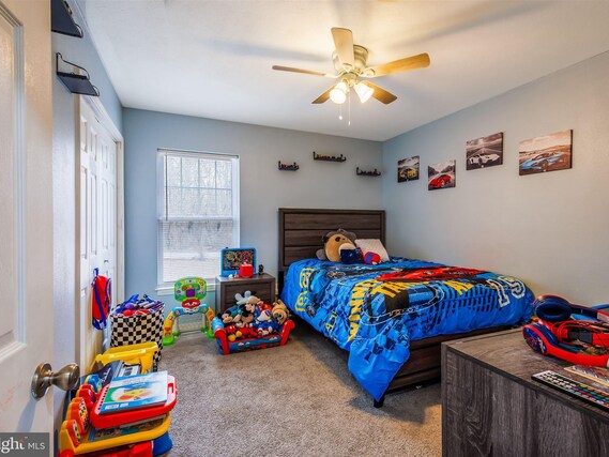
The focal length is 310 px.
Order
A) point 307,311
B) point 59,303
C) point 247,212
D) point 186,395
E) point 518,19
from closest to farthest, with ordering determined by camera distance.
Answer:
point 59,303 < point 518,19 < point 186,395 < point 307,311 < point 247,212

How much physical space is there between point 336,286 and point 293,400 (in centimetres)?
94

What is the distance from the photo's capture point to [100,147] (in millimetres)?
2491

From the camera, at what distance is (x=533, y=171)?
8.72 ft

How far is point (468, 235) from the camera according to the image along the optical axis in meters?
3.29

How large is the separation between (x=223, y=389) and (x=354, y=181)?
3.20m

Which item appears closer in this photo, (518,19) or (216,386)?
(518,19)

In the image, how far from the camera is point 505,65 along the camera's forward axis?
2.39 metres

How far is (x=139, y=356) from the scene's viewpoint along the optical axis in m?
2.18

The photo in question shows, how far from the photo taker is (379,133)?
13.9 ft

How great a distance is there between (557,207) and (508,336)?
6.45ft

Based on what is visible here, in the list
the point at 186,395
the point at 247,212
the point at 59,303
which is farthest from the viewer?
the point at 247,212

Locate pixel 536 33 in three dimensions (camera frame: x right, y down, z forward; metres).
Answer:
(1.56, -1.30, 1.97)

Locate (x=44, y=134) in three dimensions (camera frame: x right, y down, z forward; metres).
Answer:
(-0.60, -0.22, 0.73)

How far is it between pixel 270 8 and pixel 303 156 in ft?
7.83

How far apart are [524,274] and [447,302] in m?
1.13

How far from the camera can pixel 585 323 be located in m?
1.06

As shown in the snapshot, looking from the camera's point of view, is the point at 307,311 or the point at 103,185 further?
the point at 307,311

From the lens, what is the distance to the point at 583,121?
2316 millimetres

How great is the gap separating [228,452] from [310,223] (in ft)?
9.20

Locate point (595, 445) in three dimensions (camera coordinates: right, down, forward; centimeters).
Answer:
(70, 52, 71)

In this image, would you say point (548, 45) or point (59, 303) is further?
point (548, 45)

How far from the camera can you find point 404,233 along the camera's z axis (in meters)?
4.25
